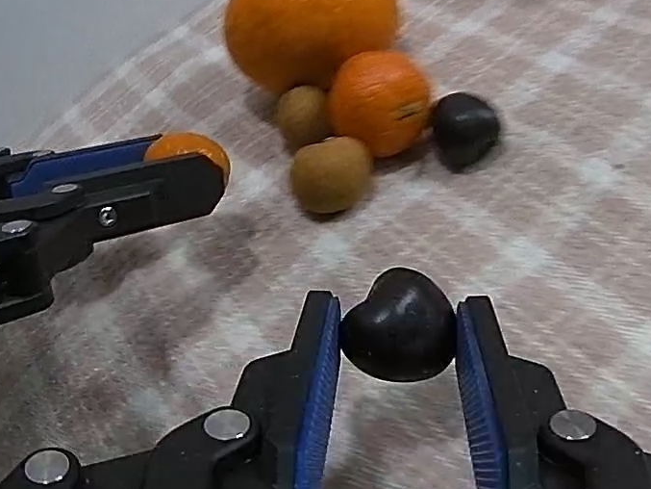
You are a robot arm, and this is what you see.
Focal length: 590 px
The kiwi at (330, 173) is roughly 3 cm across.
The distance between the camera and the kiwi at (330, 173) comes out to 19 cm.
